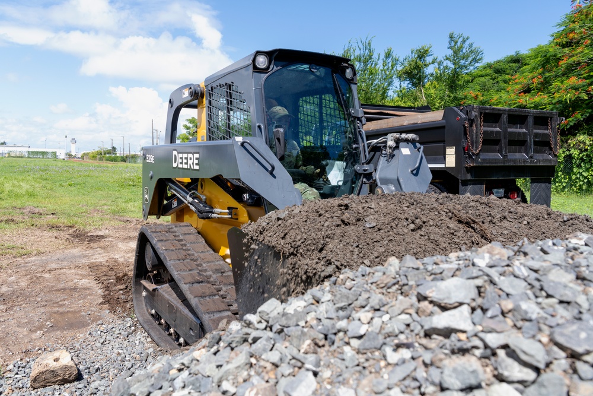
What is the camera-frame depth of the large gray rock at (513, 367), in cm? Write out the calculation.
Edge pixels: (496, 350), (536, 377)
Physical size across the view ≈ 18.1 cm
Size in the image = √((536 - 496)² + (377 - 350)²) = 48 px
Focal length ≈ 480 px
Depth = focal length · physical size / size in the image = 480 · 18.1 / 48 = 181.0 cm
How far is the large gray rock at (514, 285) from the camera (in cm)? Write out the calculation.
Edge pixels: (498, 280), (525, 290)
Physical size across the view ≈ 13.2 cm
Size in the image = √((525 - 498)² + (290 - 280)²) = 29 px
Depth = focal length · physical size / size in the image = 480 · 13.2 / 29 = 218.5 cm
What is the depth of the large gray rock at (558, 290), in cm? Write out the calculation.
Edge pixels: (542, 281), (576, 298)
Physical size across the view ≈ 16.4 cm
Size in the image = √((576 - 542)² + (298 - 281)²) = 38 px
Depth = focal length · physical size / size in the image = 480 · 16.4 / 38 = 207.2 cm
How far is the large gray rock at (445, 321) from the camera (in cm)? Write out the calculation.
Edge pixels: (424, 331), (471, 316)
Physical size across the view ≈ 20.6 cm
Size in the image = √((471 - 424)² + (331 - 316)²) = 49 px
Depth = focal length · physical size / size in the image = 480 · 20.6 / 49 = 201.8 cm
